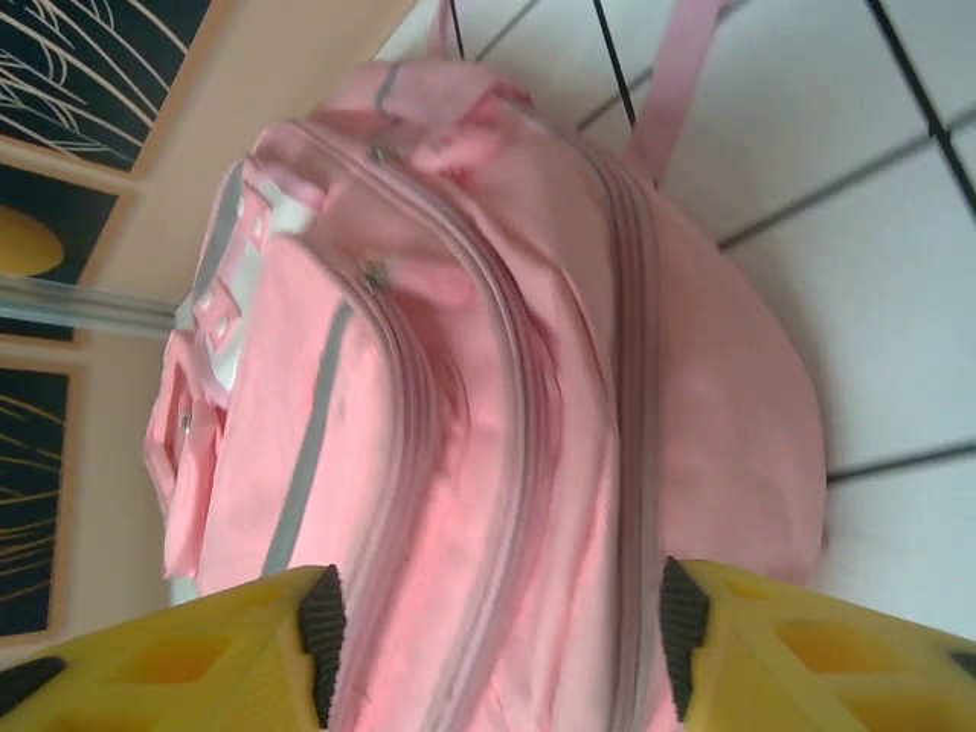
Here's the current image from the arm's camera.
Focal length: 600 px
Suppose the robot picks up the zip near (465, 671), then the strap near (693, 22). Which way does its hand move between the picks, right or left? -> Right
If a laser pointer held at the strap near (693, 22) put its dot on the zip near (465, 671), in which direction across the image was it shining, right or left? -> Left
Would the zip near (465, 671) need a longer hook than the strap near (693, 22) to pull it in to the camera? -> No
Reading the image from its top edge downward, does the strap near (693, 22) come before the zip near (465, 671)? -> Yes
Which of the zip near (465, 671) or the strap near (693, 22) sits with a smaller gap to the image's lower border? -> The zip
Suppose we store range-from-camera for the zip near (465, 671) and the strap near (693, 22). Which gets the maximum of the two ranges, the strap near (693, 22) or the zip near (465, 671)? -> The strap
